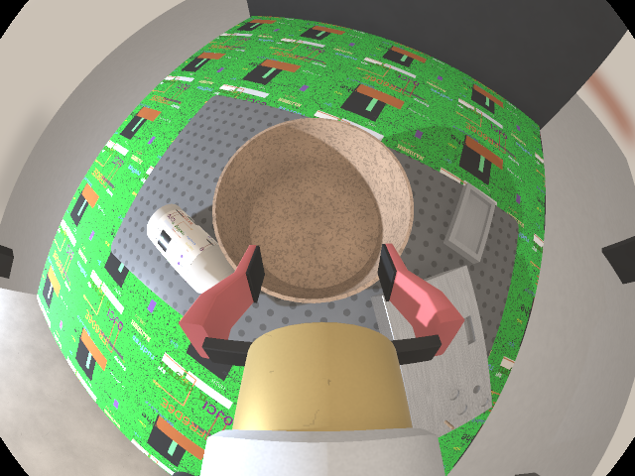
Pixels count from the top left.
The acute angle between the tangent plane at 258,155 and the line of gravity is 8 deg.
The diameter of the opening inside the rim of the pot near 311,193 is 20.0 centimeters.
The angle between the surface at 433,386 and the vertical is 90 deg.
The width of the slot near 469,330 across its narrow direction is 1.2 centimeters.
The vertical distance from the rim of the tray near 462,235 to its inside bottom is 0.8 centimeters.
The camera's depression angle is 75 deg.
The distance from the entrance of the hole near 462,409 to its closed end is 0.3 centimeters.
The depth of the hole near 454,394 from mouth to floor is 0.4 centimeters.
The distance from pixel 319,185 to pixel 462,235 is 22.2 centimeters.
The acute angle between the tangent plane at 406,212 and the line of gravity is 7 deg.
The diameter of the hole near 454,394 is 1.5 centimeters.
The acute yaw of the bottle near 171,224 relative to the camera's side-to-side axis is 37 deg.
